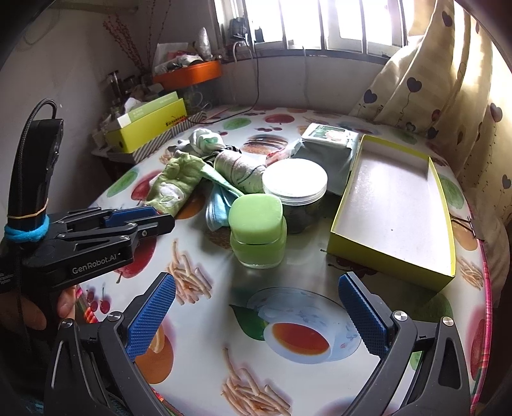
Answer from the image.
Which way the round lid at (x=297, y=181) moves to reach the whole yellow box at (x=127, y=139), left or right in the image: left.
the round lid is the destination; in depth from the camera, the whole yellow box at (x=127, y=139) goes closer
